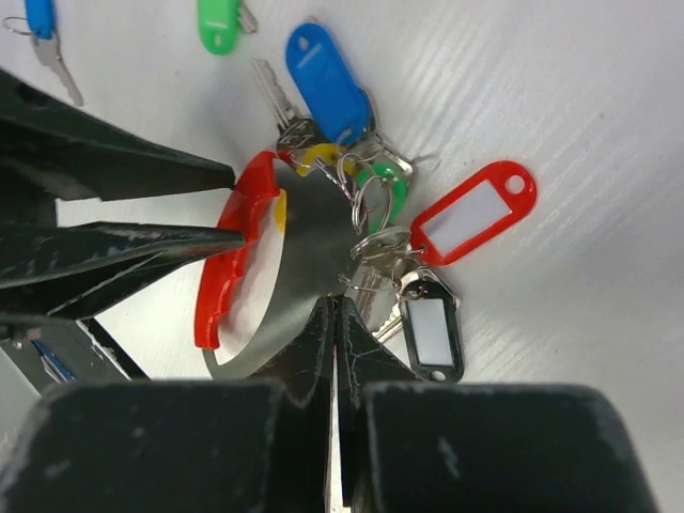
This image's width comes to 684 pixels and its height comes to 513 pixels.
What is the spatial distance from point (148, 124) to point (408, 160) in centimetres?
14.4

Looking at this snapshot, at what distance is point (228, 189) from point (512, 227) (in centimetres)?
13.0

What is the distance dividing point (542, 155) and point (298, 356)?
0.332ft

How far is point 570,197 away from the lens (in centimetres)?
13.3

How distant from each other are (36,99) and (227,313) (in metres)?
0.120

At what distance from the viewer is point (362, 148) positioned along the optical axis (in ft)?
0.520

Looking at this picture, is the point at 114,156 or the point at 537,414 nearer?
the point at 537,414

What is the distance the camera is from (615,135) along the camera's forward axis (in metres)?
0.123

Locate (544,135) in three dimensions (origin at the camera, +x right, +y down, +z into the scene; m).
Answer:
(0.064, -0.039, 0.132)

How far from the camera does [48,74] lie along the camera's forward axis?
244 millimetres

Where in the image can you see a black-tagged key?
(430,337)

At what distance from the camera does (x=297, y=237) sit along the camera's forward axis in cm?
18.6

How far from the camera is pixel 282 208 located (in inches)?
7.28

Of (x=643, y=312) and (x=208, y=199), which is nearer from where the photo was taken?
(x=643, y=312)

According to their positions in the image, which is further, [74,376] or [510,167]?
[74,376]

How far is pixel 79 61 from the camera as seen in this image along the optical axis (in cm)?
22.9

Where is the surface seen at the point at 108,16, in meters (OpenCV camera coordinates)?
(-0.119, -0.123, 0.210)

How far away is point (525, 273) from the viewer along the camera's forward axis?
0.478ft
